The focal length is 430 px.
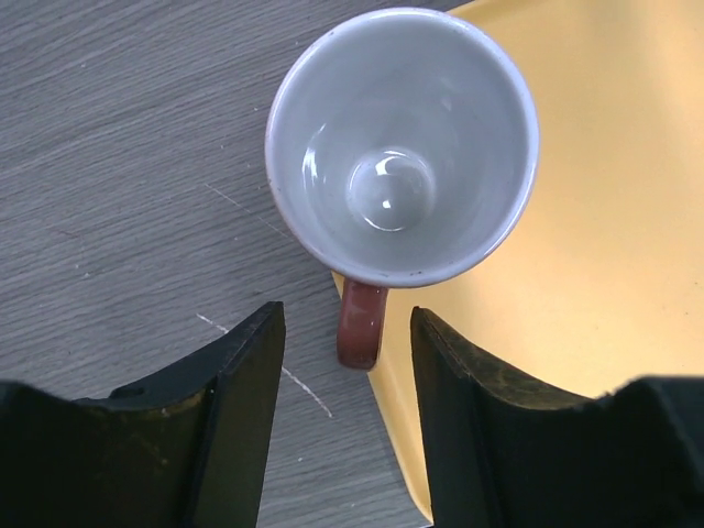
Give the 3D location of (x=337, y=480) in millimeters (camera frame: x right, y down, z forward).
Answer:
(-7, 101, 201)

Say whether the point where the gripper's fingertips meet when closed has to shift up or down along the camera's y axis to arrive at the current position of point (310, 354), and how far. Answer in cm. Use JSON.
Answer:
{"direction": "down", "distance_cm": 2.5}

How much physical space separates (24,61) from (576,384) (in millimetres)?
301

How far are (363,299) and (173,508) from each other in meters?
0.079

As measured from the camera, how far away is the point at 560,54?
0.613 ft

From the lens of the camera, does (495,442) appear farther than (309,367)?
No

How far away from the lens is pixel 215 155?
0.202m

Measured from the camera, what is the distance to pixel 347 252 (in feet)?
0.379

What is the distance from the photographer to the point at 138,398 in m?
0.069

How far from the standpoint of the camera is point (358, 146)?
15.5 cm

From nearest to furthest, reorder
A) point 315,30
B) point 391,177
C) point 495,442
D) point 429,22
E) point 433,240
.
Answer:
point 495,442, point 429,22, point 433,240, point 391,177, point 315,30

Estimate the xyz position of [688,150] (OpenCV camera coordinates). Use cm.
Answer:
(14.6, -5.0, 18.5)

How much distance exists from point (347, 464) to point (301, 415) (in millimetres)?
31

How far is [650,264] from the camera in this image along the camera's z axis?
18.7 cm

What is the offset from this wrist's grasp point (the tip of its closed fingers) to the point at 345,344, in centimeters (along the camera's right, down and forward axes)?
(0.0, 0.8, -1.6)

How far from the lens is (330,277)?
199 mm

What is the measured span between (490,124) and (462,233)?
0.102ft

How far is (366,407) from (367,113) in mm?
130

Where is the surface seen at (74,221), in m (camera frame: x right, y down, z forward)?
(-0.135, -0.021, 0.207)

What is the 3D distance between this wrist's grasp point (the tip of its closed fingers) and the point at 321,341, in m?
0.055

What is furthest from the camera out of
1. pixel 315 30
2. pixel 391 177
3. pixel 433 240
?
pixel 315 30

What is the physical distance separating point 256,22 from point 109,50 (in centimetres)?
7.3

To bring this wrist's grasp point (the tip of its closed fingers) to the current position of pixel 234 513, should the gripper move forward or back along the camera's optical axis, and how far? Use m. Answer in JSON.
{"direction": "back", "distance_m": 0.061}

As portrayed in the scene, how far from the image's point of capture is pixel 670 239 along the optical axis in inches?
7.34

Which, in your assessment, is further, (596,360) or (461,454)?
(596,360)

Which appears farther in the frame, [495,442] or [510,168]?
[510,168]

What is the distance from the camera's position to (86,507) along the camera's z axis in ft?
0.144
